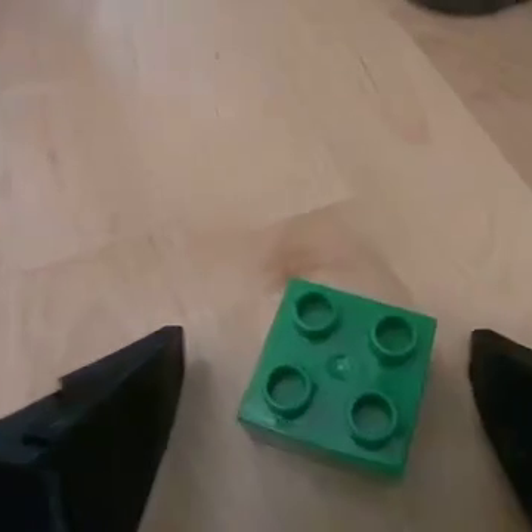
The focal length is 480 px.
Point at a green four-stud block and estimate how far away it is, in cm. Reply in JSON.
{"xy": [339, 380], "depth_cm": 8.7}
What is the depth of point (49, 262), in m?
0.126
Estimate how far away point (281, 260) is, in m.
0.121
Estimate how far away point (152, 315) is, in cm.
11.7
